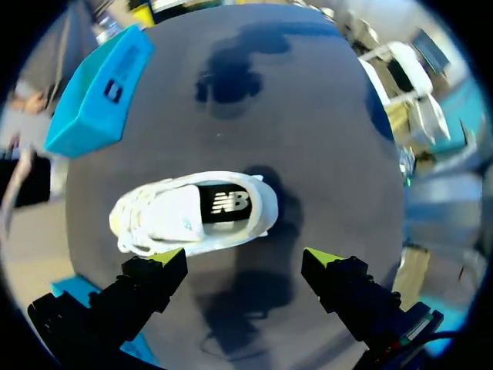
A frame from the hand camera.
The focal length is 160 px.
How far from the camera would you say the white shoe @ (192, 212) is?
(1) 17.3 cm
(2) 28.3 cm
1
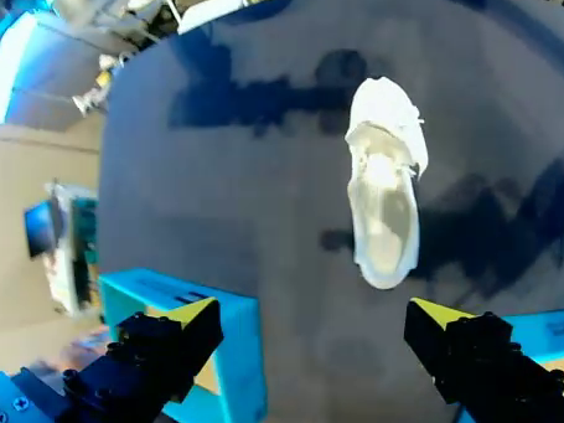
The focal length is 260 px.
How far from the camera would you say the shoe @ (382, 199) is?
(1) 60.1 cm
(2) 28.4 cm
2
